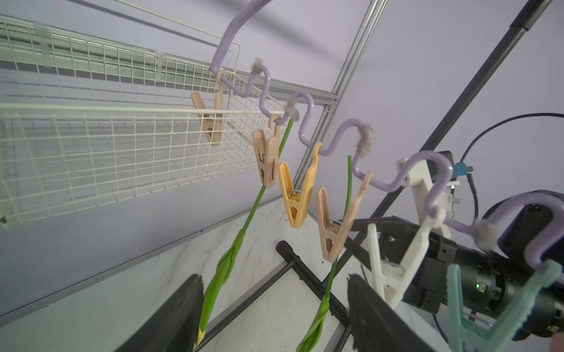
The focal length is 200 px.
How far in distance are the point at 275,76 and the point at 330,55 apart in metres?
0.206

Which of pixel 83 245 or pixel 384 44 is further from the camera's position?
pixel 384 44

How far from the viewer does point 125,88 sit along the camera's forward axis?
0.873 ft

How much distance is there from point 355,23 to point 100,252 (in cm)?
79.9

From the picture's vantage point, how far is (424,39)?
509mm

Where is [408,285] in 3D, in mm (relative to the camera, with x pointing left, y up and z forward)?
(-125, -101, 189)

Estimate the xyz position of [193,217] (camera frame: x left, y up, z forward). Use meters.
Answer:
(0.219, -0.107, 0.512)

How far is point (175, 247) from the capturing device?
0.486 metres

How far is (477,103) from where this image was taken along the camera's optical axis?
466 millimetres

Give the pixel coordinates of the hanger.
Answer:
[225, 39]

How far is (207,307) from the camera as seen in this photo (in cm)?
21.2

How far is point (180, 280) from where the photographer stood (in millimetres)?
431

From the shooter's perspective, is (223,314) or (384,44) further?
(384,44)

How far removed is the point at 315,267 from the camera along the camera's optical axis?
1.914ft

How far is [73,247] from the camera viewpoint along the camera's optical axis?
33.9 centimetres

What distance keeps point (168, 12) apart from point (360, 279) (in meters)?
0.345

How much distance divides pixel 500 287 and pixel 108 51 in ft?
1.508

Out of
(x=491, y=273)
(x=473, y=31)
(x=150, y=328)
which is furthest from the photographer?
(x=473, y=31)
